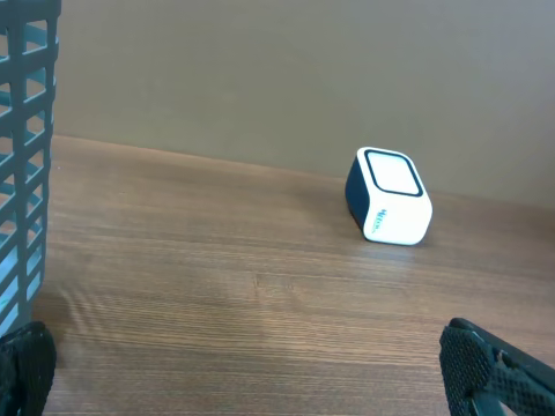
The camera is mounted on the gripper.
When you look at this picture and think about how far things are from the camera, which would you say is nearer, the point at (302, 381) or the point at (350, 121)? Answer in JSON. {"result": "point at (302, 381)"}
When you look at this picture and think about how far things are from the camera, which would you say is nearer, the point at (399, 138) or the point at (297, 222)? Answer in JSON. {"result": "point at (297, 222)"}
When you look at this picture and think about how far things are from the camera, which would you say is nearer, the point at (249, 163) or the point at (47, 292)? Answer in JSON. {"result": "point at (47, 292)"}
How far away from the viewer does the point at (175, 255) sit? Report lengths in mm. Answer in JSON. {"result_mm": 385}
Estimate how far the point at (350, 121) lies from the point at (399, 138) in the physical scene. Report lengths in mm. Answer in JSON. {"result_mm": 94}
